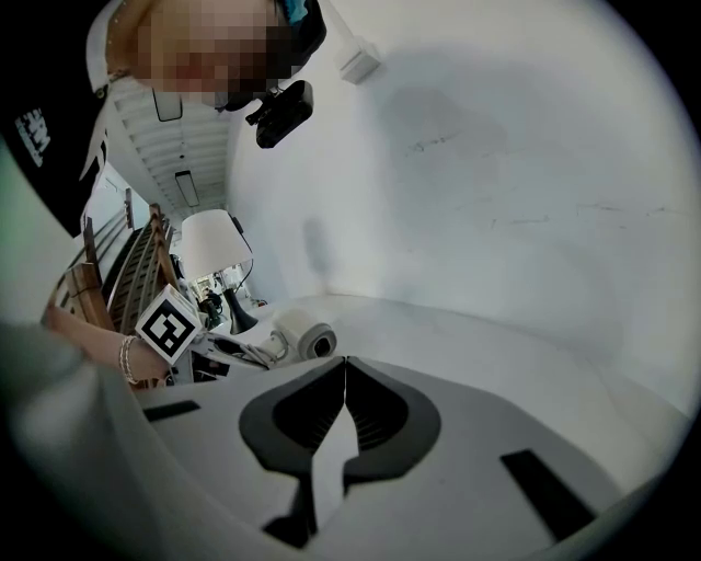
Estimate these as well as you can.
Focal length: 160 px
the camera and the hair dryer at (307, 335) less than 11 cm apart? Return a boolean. False
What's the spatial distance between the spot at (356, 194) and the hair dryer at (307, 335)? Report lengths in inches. 13.3 in
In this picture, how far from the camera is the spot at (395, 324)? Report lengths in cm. 31.9 cm
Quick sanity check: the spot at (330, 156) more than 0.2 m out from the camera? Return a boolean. True
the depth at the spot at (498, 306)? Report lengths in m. 0.217 m
